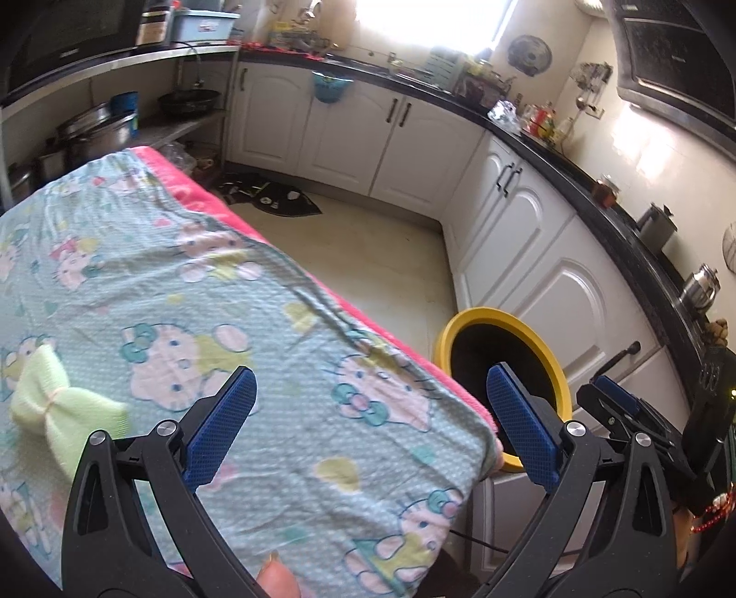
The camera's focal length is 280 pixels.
Input: From where the camera stands, is the surface at x=491, y=183 or the surface at x=583, y=332 closer? Answer in a sentence.
Output: Between the surface at x=491, y=183 and the surface at x=583, y=332, the one that comes first in depth is the surface at x=583, y=332.
Input: Does the camera see the surface at x=345, y=494 at a greater distance than the surface at x=459, y=475? Return a boolean.
Output: false
Input: Calculate the distance from the surface at x=550, y=441 to the surface at x=491, y=183. Answer in a sentence.
Output: From the surface at x=550, y=441 to the surface at x=491, y=183 it is 1131 mm.
Input: Please give distance of the surface at x=373, y=294 from the surface at x=345, y=494. Answer in a sentence.
Output: In the real scene, the surface at x=373, y=294 and the surface at x=345, y=494 are separated by 967 mm, point to point.
Input: Does the surface at x=550, y=441 lie beyond 100 mm of the camera? Return a boolean.
Output: false
Input: Depth ordering question: the surface at x=562, y=307 in front of the surface at x=373, y=294 relative to the camera? Return a boolean.
Output: true
